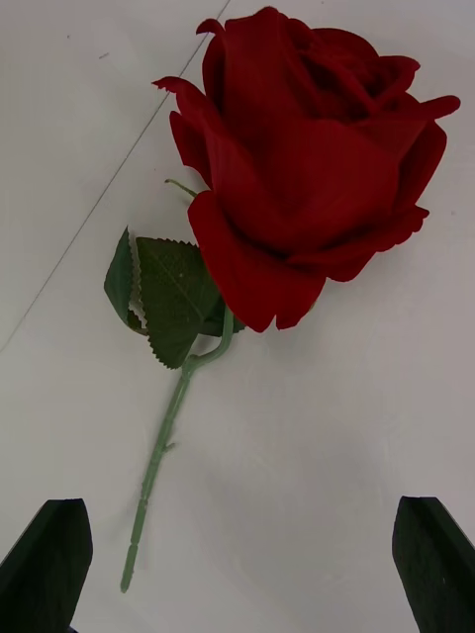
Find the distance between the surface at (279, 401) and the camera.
19.4cm.

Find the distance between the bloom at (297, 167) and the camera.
9.4cm.

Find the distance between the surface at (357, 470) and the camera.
20.0cm.

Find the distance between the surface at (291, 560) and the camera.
23.6cm.

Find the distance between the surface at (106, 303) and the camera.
19.4cm.

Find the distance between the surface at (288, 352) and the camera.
18.3cm.

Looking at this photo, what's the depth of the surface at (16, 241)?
19.1cm.

